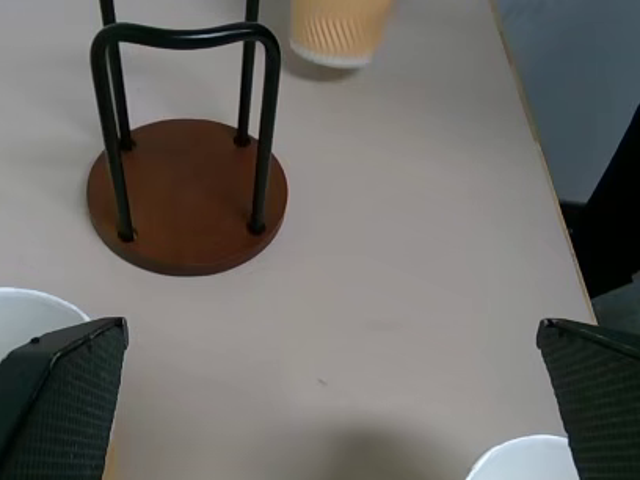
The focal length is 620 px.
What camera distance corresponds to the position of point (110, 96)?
231 mm

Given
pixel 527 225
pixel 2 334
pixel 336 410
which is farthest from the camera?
pixel 527 225

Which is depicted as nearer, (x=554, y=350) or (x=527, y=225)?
(x=554, y=350)

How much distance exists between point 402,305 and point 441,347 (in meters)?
0.028

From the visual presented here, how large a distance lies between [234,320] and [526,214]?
0.180 m

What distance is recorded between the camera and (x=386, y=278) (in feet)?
1.039

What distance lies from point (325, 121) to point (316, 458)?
203mm

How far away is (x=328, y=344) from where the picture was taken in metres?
0.288

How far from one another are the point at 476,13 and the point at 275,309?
300 mm

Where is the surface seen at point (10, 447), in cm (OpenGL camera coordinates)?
(-3.1, -2.1, -5.9)

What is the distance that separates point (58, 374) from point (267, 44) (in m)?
0.174

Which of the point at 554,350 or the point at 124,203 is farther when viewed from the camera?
the point at 124,203

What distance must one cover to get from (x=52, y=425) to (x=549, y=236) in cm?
32.7

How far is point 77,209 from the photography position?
0.308 metres

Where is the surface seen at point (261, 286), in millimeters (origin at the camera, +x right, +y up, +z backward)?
(-29, -23, -300)

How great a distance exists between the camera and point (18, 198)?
307 mm

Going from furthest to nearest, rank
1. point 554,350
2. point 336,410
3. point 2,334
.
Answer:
point 336,410
point 2,334
point 554,350

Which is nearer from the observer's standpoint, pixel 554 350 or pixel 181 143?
pixel 554 350

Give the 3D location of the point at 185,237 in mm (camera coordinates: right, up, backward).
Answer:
(-66, 1, -301)

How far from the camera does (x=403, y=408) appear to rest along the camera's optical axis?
0.275m

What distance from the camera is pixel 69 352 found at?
7.5 cm

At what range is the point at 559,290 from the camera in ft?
1.087

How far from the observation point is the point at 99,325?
9.2 centimetres
